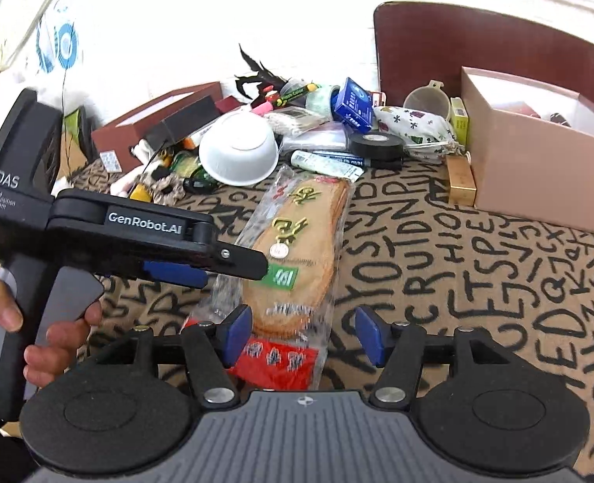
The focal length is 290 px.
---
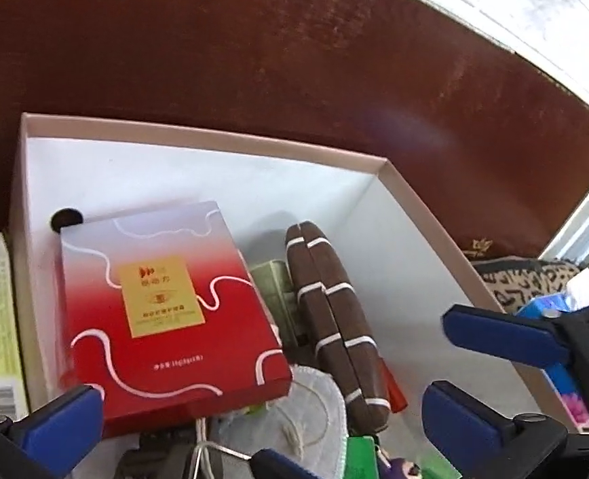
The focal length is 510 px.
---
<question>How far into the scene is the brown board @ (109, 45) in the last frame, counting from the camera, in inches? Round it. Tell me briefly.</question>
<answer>About 9 inches.</answer>
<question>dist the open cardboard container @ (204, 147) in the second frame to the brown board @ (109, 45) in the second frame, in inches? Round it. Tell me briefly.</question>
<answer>Roughly 3 inches.</answer>
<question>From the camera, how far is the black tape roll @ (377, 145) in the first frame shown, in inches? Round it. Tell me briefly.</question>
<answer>The depth is 14 inches.</answer>
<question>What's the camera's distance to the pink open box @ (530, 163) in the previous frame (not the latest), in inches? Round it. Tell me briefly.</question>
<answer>Depth: 8 inches.</answer>
